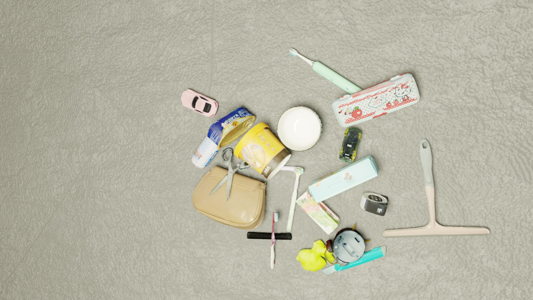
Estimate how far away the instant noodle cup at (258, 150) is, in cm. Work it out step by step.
Endpoints: (245, 134), (280, 169)
True size ≈ 13.2 cm
Size in pixels = √((280 - 245)² + (169 - 134)²) = 49 px
Focal length ≈ 380 px
Depth = focal length · true size / size in pixels = 380 · 13.2 / 49 = 102.4 cm
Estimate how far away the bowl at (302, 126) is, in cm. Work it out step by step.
Endpoints: (276, 129), (321, 129)
True size ≈ 11.8 cm
Size in pixels = 321 - 276 = 45 px
Depth = focal length · true size / size in pixels = 380 · 11.8 / 45 = 99.6 cm
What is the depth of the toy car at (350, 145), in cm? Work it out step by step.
Endpoints: (354, 127), (345, 162)
True size ≈ 9.3 cm
Size in pixels = √((354 - 345)² + (162 - 127)²) = 36 px
Depth = focal length · true size / size in pixels = 380 · 9.3 / 36 = 98.2 cm
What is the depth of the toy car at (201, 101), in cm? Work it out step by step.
Endpoints: (181, 95), (217, 110)
True size ≈ 11.3 cm
Size in pixels = √((217 - 181)² + (110 - 95)²) = 39 px
Depth = focal length · true size / size in pixels = 380 · 11.3 / 39 = 110.1 cm
